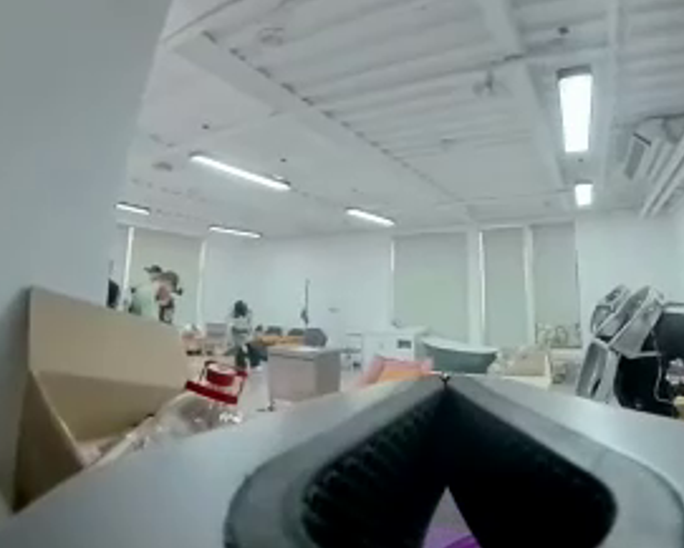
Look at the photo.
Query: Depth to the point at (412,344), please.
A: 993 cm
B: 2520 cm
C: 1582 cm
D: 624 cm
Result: D
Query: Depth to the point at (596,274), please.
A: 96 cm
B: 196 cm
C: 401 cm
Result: C
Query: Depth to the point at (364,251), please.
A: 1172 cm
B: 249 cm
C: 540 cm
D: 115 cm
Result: C
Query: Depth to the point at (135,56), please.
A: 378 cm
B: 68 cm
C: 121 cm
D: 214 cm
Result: C
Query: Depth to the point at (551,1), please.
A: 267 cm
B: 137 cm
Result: B
